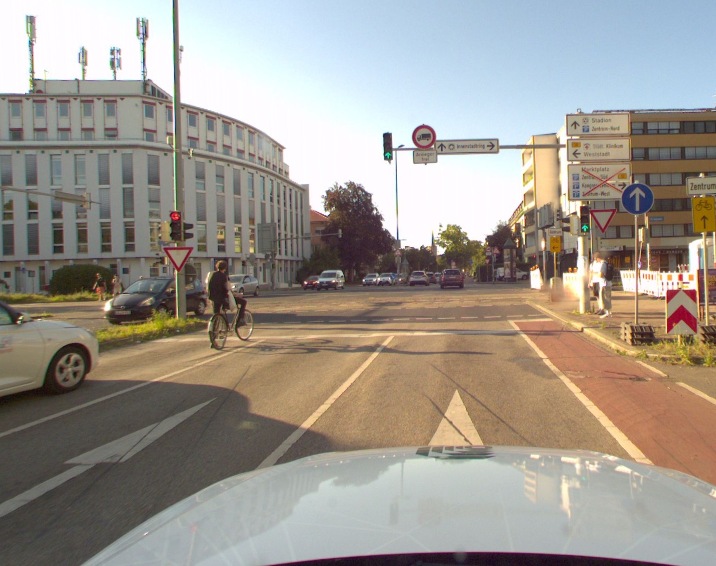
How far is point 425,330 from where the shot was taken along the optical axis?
1133 centimetres

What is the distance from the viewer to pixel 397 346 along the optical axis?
933cm

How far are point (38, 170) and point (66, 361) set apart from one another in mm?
58291

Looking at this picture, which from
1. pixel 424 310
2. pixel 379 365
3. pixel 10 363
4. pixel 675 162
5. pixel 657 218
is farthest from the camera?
pixel 675 162

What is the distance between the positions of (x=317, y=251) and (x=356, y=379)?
6874 cm

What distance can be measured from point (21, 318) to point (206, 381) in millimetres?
2244

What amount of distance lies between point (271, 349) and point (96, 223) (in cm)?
5262

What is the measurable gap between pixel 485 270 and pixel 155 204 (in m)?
41.3

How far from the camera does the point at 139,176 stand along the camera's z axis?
55.0 m

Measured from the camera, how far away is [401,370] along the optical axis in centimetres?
721

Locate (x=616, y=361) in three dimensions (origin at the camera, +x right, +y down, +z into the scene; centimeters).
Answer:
(410, 124, 679)

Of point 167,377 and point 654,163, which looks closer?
point 167,377

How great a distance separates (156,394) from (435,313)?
34.3ft

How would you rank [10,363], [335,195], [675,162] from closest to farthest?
[10,363]
[675,162]
[335,195]

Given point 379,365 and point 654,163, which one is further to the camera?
point 654,163

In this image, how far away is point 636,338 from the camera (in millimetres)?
7602

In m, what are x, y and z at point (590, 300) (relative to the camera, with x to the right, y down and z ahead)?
(9.36, 0.71, 17.41)

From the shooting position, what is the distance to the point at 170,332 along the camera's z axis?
1327 cm

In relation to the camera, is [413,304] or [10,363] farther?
[413,304]

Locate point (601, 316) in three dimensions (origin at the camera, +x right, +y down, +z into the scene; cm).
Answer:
(678, 93, 1199)

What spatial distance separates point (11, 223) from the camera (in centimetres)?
5651

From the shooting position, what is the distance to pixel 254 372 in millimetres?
7690

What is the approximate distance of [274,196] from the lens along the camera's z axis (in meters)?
69.4
